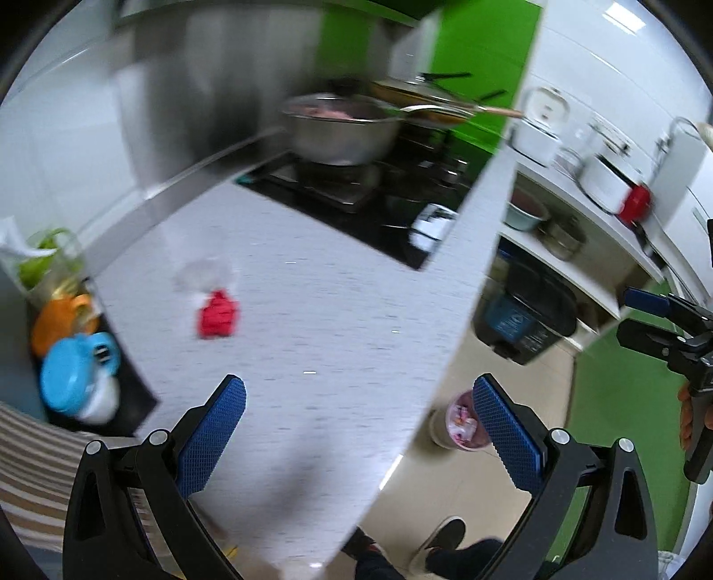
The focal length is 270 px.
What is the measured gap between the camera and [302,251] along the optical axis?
389mm

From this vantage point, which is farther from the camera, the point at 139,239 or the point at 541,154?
the point at 541,154

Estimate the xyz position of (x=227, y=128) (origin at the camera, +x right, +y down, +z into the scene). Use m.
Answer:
(-0.267, -0.353, 0.426)

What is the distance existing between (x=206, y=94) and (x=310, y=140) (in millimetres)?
239

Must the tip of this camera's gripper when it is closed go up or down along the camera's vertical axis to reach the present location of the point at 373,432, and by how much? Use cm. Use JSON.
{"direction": "down", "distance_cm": 9.6}

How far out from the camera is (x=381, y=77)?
72.3 centimetres

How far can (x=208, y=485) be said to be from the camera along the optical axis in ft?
0.643

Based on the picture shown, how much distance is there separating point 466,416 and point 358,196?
2.857 ft

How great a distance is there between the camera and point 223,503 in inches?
7.40

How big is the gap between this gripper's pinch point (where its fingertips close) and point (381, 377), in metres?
0.170

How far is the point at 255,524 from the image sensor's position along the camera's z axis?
0.596ft

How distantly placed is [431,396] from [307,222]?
0.322m

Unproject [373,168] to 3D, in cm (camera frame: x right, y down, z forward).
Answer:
(3.1, -28.9, 54.3)

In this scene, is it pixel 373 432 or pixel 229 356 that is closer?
pixel 373 432

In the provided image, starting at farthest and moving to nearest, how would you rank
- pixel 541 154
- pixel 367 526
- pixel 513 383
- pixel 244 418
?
pixel 513 383 > pixel 541 154 > pixel 367 526 > pixel 244 418

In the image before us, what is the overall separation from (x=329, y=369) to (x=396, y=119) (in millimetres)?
399

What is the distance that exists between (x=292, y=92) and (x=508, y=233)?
1.068 m

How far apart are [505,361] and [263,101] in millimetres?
1412

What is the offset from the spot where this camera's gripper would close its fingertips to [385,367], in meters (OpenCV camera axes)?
(0.030, 0.038, 0.169)

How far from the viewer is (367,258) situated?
0.396 meters

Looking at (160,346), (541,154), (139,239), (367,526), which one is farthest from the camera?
(541,154)

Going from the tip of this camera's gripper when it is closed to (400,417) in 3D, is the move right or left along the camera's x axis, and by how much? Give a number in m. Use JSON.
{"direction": "right", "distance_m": 0.044}

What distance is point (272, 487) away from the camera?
208mm

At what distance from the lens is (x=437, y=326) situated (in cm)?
34.1

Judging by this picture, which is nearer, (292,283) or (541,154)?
(292,283)

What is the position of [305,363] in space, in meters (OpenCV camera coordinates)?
(-0.058, 0.066, 0.291)

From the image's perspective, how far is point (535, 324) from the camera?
0.987 metres
